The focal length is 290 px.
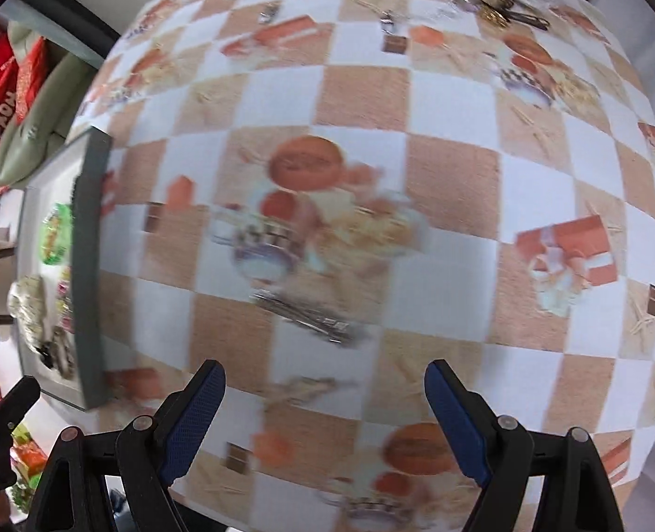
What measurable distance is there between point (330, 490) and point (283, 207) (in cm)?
19.8

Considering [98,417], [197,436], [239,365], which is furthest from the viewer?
[98,417]

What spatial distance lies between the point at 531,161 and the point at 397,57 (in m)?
0.127

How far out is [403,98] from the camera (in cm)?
17.5

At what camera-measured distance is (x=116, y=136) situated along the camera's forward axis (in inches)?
9.10

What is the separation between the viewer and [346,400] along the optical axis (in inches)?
6.45

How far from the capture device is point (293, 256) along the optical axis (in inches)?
7.02

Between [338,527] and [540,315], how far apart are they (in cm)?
20.8

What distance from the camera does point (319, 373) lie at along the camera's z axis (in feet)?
0.553

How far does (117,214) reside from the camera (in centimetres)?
21.6

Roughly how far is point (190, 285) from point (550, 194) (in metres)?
0.263

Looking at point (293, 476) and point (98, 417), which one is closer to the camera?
point (293, 476)

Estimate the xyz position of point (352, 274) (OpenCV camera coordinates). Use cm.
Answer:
(1.5, 0.5, 17.0)

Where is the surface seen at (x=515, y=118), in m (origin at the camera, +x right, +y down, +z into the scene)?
(0.138, -0.112, 0.158)

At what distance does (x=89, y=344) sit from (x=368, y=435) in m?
0.255

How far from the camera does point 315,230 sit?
0.581 feet

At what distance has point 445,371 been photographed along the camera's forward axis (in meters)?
0.099

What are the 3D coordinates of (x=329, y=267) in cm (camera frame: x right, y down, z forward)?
(0.1, 0.1, 17.3)

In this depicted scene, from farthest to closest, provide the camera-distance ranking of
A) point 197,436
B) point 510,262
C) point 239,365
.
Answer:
point 239,365 > point 510,262 > point 197,436

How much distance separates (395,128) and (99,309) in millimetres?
298

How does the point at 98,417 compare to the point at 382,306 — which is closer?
the point at 382,306

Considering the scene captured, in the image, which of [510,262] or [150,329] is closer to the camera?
[510,262]

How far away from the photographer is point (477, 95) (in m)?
0.165
